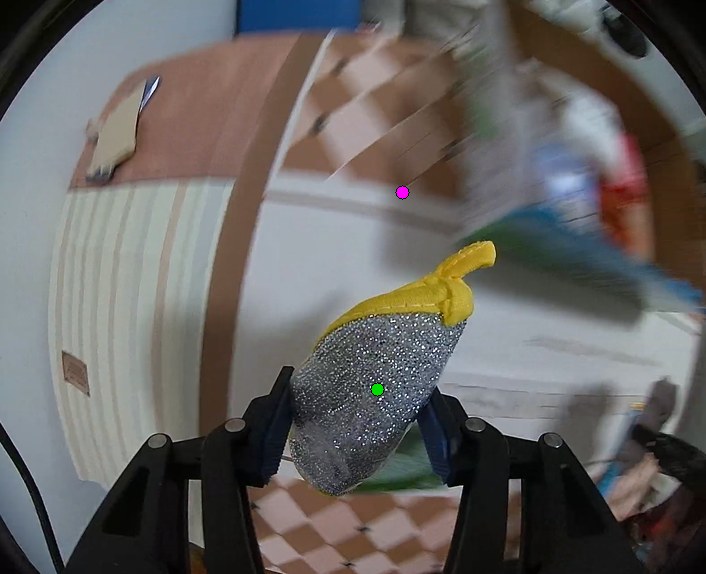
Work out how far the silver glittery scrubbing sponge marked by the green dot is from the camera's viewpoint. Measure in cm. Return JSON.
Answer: {"value_cm": 8.5}
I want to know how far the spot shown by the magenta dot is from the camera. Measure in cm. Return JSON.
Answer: {"value_cm": 25.6}
